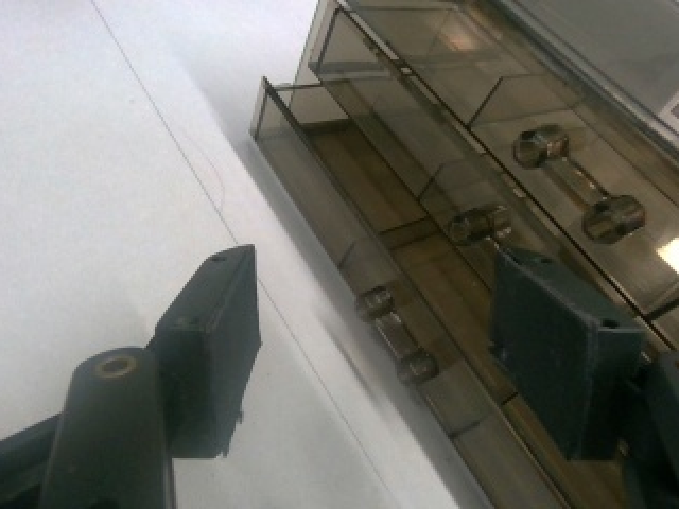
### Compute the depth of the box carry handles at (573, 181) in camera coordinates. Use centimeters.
12 cm from the camera.

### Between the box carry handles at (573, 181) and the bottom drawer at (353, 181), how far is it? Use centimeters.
Roughly 9 cm in a straight line.

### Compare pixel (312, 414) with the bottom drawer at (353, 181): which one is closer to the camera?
Pixel (312, 414).

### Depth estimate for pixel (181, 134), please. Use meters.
Around 0.20 m.

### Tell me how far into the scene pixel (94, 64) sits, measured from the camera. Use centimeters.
Its depth is about 21 cm.

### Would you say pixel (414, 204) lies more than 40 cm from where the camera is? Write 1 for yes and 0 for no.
0

